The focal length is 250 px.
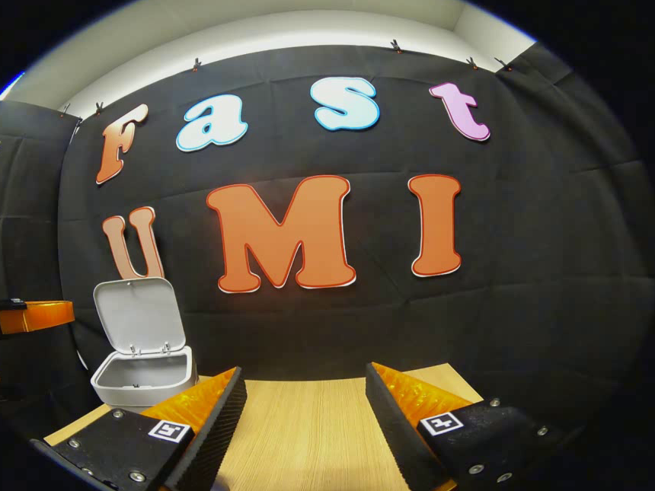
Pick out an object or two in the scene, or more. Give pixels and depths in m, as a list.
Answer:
- wooden tabletop [302, 445]: 0.383 m

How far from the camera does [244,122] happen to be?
62.5cm

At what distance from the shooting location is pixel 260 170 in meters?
0.65

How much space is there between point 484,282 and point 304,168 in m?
0.71

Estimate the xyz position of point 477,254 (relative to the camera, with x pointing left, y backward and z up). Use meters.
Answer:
(-0.500, -0.716, -0.025)

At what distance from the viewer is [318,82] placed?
0.64 metres

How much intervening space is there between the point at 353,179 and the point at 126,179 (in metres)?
0.71

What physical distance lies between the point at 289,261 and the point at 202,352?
0.46 m

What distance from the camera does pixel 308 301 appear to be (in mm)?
682

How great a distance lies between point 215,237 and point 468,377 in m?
1.14

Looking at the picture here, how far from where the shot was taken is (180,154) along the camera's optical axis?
59.8cm

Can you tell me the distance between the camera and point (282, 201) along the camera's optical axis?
653 mm

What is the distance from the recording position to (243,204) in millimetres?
635

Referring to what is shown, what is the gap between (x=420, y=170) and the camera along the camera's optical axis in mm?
678

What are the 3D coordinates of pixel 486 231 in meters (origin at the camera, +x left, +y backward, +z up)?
(-0.536, -0.708, 0.061)
